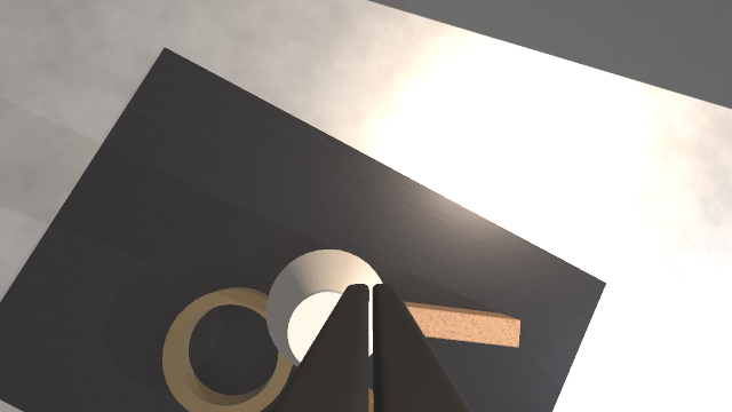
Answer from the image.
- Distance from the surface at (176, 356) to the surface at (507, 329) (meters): 0.257 metres
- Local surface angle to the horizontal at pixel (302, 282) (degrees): 64 deg
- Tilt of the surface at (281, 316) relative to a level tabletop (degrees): 65 deg
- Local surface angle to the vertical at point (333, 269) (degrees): 26 deg
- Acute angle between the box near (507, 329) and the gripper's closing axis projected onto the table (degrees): 7 deg
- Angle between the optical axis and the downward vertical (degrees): 8 deg
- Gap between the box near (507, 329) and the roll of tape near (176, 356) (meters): 0.065 metres
